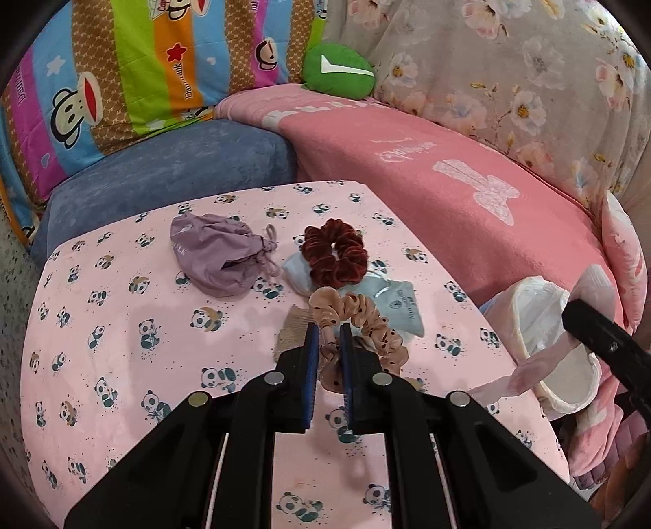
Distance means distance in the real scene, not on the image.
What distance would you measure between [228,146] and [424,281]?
1.910 feet

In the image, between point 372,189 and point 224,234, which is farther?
point 372,189

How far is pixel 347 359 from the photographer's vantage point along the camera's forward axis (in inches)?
3.61

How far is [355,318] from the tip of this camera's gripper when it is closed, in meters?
0.028

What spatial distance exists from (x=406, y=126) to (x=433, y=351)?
72.6 centimetres

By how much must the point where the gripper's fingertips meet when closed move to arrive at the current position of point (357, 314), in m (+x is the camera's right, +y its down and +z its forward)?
(0.016, -0.005, 0.023)

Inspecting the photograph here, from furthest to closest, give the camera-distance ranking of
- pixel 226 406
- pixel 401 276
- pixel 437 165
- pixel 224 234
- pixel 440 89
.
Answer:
1. pixel 440 89
2. pixel 437 165
3. pixel 401 276
4. pixel 224 234
5. pixel 226 406

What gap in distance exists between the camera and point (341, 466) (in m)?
0.160

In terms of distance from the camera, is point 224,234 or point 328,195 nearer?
point 224,234

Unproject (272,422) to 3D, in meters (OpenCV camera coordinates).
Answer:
(-0.018, 0.047, 0.064)

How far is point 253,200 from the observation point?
1.259 ft

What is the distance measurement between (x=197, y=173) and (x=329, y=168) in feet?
1.035

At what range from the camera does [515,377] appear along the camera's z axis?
0.383 ft

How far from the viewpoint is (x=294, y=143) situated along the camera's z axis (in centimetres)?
62.6

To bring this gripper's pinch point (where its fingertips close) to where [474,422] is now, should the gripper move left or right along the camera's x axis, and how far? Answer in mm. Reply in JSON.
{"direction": "right", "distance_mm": 41}

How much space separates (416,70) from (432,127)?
0.304 metres

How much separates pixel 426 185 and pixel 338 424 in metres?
0.426

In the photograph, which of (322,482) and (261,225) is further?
(261,225)

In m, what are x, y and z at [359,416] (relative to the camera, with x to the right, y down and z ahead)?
(0.008, 0.044, 0.065)

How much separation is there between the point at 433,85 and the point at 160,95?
3.405ft

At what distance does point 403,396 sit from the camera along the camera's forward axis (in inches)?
2.71

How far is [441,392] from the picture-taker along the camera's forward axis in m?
0.214

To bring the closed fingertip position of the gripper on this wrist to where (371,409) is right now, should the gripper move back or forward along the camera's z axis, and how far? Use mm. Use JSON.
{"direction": "back", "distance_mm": 63}

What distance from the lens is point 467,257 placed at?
43.7 cm

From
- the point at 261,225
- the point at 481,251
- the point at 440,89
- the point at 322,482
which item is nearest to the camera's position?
the point at 322,482

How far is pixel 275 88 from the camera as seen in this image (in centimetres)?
82.4

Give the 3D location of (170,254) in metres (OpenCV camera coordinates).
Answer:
(-0.213, -0.016, 0.284)
